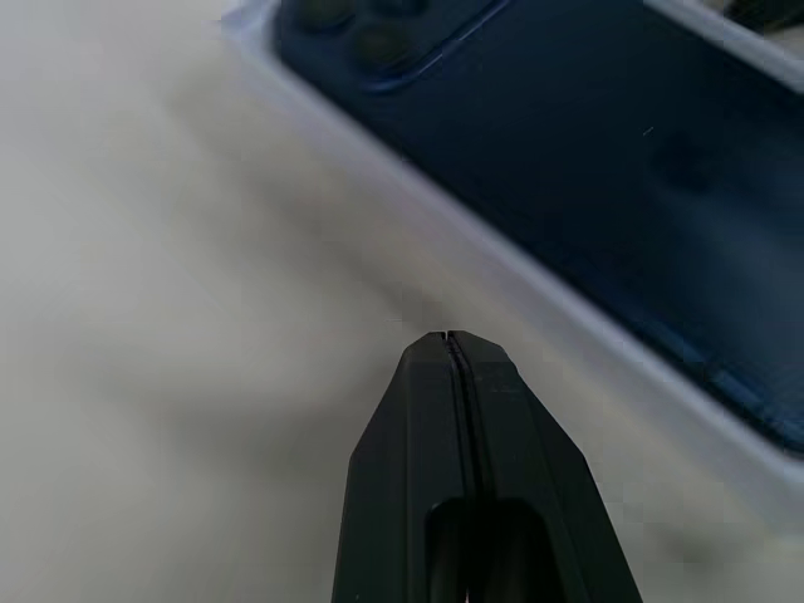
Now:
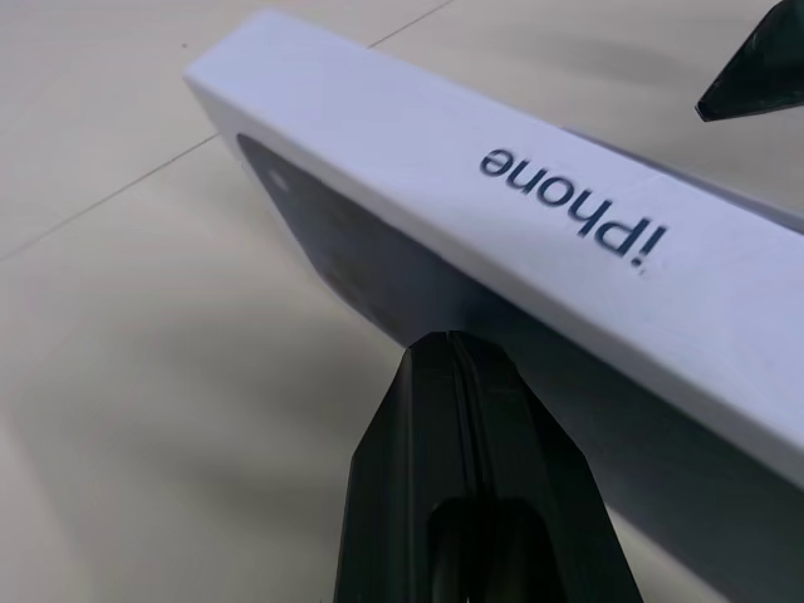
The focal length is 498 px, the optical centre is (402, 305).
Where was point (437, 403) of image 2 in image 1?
on the gripper
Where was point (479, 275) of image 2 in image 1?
moved
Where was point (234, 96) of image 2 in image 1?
out of view
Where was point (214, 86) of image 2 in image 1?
out of view
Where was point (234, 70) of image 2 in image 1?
out of view
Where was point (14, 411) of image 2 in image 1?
out of view
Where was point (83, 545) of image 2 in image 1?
out of view
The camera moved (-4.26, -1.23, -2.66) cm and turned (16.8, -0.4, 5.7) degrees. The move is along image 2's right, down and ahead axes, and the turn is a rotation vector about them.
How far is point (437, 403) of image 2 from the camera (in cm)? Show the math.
Match in image 1: it moves with the camera, so can't triangulate
Estimated depth ≈ 6.9 cm
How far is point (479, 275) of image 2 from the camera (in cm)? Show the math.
Match in image 1: it moved, so can't triangulate
Estimated depth ≈ 7.7 cm
